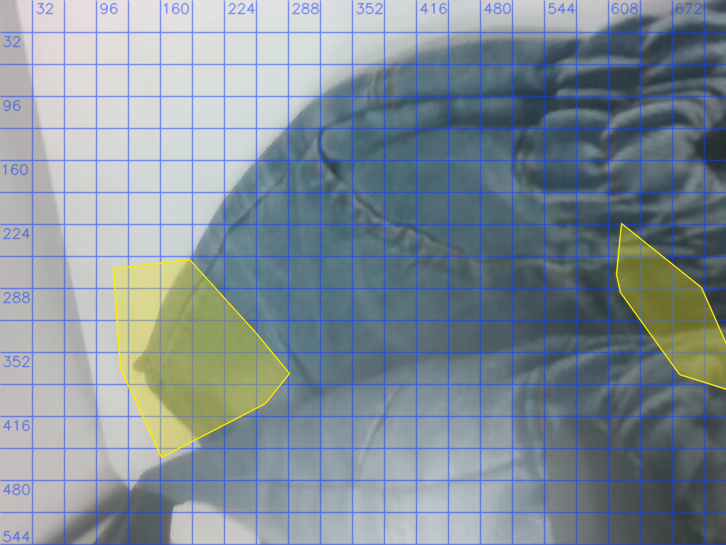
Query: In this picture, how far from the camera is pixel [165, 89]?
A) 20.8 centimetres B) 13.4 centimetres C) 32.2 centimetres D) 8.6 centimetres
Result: C
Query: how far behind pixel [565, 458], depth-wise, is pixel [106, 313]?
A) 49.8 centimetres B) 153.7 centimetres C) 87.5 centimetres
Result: A
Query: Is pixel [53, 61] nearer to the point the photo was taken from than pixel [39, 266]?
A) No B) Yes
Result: B
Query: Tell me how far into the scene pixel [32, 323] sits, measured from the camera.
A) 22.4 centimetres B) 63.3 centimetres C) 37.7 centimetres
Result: B
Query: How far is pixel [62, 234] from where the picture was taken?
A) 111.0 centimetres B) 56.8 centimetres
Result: B
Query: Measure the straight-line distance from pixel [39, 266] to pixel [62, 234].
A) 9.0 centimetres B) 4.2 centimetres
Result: B
